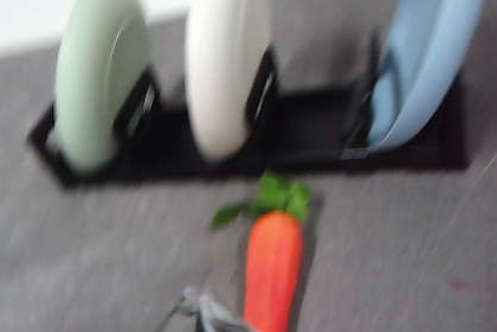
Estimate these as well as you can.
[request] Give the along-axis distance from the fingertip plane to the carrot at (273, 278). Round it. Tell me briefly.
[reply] 21 cm more.
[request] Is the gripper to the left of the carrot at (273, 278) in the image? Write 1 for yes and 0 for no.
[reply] 1
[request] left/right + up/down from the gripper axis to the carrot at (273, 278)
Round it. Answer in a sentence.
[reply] It's 5 cm to the right and 11 cm down in the gripper's frame.
